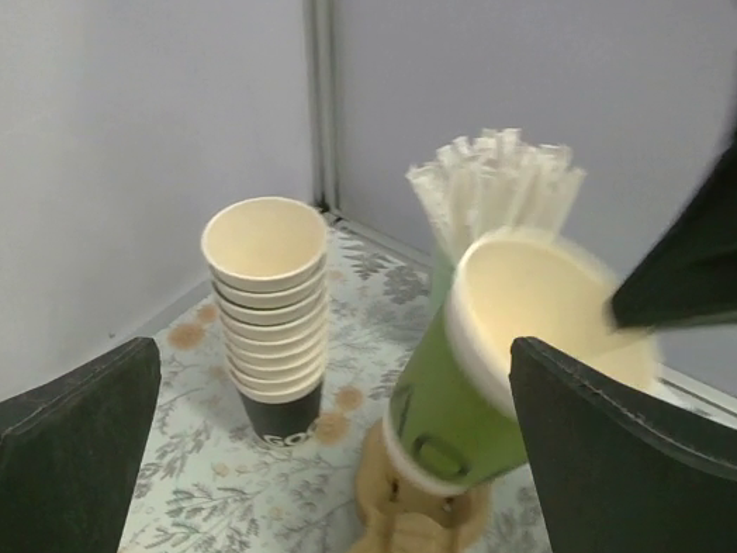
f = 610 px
Q: quick check: the spot at pixel 73,469 or the spot at pixel 597,172 closer to cam?
A: spot at pixel 73,469
Q: Which is the far one, the spot at pixel 623,332 or the spot at pixel 125,73?
A: spot at pixel 125,73
Q: which is nearer, the spot at pixel 585,64 or the spot at pixel 646,321
A: spot at pixel 646,321
Q: How far is the spot at pixel 554,521 from the spot at pixel 125,73, in centimeters? Number only.
A: 54.9
Q: From the spot at pixel 73,469, how far is the spot at pixel 623,332, in centimeters? Number only.
A: 22.0
